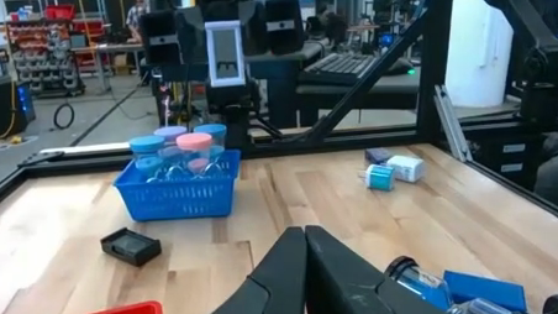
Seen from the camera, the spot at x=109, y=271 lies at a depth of 16 in.
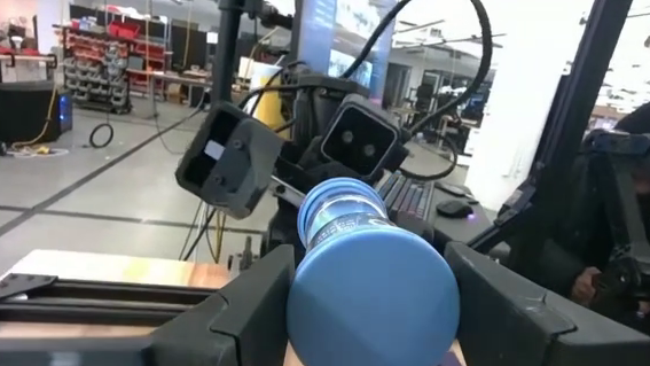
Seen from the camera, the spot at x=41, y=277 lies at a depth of 21 in.
